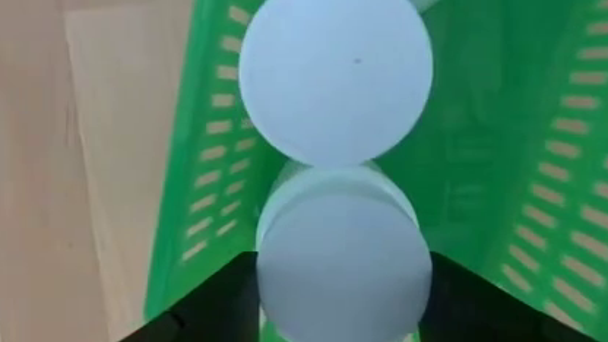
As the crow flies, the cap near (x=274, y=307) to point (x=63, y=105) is 121 mm.
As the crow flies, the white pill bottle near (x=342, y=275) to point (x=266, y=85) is 37 mm.
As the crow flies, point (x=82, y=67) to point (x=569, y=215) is 169 mm.
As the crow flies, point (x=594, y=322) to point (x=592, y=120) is 62 mm.
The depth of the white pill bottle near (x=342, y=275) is 87 mm.
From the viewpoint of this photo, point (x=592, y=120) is 149 mm away.
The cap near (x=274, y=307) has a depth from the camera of 88 mm.
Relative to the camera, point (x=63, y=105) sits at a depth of 165 mm.
